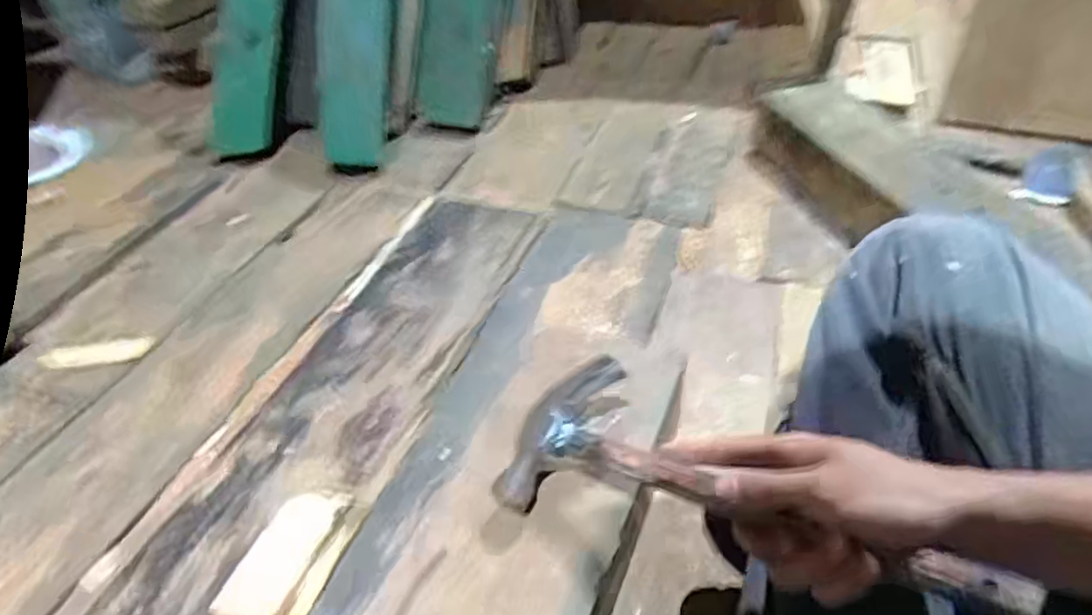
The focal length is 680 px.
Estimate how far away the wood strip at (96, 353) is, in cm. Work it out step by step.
Edges: (37, 361), (155, 343)
Actual size ~ 13.9 cm
Size in the image = sqrt((155 - 37)**2 + (361 - 343)**2) = 119 px
Distance from the camera = focal length * actual size / size in the image = 680 * 13.9 / 119 = 79.4 cm
